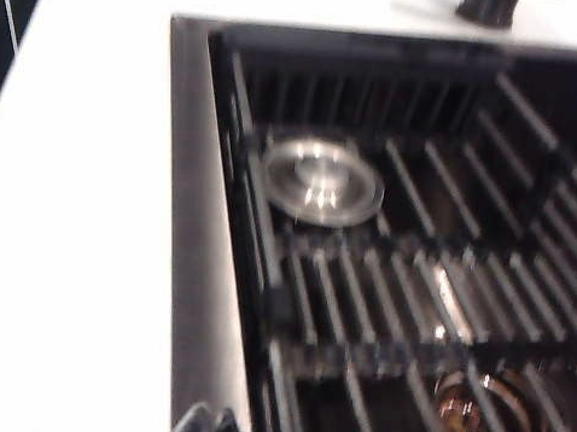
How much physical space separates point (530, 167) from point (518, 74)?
101 mm

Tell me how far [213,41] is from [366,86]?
11.3 cm

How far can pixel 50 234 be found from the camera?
213 millimetres

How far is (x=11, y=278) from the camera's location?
0.195 metres

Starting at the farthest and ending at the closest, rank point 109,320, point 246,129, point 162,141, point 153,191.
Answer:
point 246,129
point 162,141
point 153,191
point 109,320

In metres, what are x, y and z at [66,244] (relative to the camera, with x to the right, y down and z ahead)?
(-0.086, 0.011, 0.211)

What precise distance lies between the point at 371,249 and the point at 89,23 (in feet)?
0.765

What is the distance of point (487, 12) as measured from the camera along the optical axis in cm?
45.2

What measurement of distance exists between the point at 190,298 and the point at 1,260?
72 mm

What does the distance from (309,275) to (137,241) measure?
0.126 metres

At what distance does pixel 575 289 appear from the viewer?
32.3 cm

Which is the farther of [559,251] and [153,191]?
[559,251]

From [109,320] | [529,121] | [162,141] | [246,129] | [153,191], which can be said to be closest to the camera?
[109,320]

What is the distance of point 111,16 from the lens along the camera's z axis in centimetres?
36.7

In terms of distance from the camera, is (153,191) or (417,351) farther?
(417,351)

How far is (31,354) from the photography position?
17.4 cm

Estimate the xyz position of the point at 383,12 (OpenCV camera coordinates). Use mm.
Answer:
(78, -168, 456)

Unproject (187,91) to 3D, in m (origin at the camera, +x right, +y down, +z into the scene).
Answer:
(-0.057, -0.070, 0.304)

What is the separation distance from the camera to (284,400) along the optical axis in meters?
0.197

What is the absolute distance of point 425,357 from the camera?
0.922 ft

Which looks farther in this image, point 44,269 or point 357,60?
point 357,60

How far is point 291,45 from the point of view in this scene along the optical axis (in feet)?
1.205
